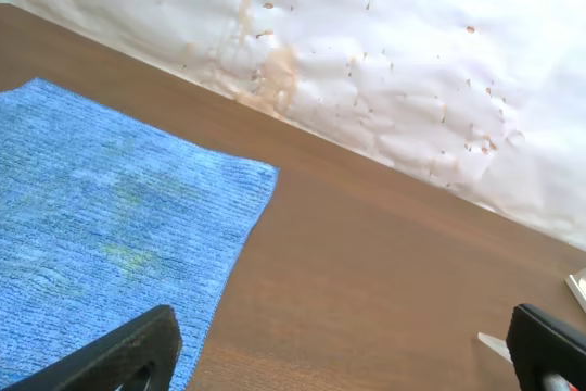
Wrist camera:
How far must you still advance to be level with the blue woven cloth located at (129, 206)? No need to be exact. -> 19 cm
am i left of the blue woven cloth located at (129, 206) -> no
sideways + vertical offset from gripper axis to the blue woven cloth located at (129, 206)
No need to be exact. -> left: 20 cm and down: 7 cm
